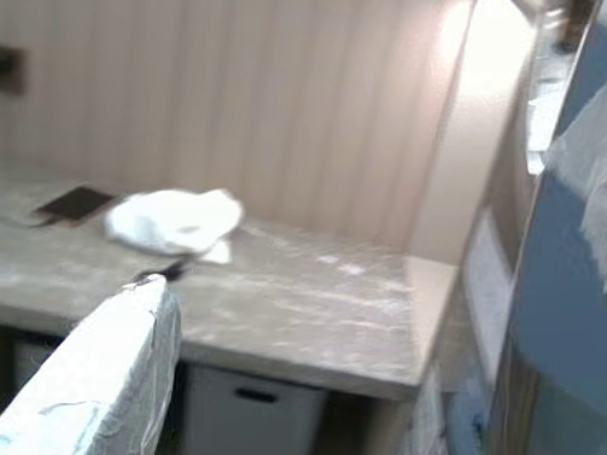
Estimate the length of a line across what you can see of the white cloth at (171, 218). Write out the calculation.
Physical size ≈ 21.8 cm
Edge pixels: (111, 210), (234, 228)
Size in pixels = √((234 - 111)² + (228 - 210)²) = 124 px
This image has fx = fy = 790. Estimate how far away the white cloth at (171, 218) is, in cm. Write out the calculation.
Distance from the camera = focal length × physical size / size in pixels = 790 × 21.8 / 124 = 138.9 cm
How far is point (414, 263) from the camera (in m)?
1.678
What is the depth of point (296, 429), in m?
1.459
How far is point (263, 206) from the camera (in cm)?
164.0
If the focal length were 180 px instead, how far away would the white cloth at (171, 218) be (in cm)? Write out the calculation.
Distance from the camera = focal length × physical size / size in pixels = 180 × 21.8 / 124 = 31.6 cm
